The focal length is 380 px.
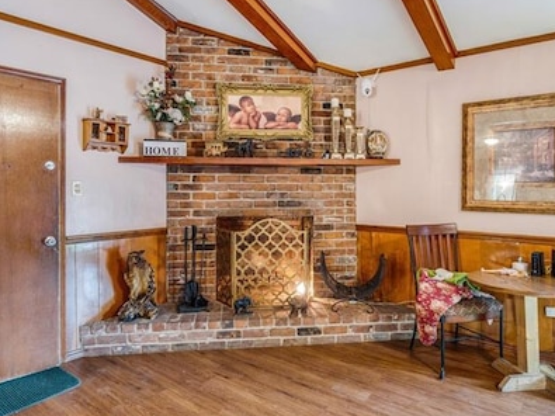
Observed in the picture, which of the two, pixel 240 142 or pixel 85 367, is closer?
pixel 85 367

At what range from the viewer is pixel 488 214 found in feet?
10.3

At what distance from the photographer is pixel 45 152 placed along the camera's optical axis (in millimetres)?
2844

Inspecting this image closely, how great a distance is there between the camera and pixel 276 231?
3.52 metres

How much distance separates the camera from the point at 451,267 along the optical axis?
3.22 metres

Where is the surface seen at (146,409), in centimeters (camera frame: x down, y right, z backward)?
(120, -78, -244)

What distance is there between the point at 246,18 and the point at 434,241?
248 cm

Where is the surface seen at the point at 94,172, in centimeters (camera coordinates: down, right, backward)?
(-31, -149, -316)

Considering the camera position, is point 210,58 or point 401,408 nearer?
point 401,408

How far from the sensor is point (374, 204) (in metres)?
3.80

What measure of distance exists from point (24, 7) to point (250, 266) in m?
2.63

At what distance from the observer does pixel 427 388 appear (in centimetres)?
260

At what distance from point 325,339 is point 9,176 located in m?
2.70

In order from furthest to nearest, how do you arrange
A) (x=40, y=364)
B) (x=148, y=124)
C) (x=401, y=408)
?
(x=148, y=124), (x=40, y=364), (x=401, y=408)

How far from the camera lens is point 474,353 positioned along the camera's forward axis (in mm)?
3115

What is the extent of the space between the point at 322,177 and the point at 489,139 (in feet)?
5.02

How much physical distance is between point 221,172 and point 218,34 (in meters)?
1.33

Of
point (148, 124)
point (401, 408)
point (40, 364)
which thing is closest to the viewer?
point (401, 408)

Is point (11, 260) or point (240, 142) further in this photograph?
point (240, 142)

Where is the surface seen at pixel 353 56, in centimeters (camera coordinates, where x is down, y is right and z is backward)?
(-144, 72, -349)

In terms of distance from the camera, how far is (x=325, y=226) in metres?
3.86

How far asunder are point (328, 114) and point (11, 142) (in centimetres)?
264

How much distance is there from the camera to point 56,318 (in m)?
3.00
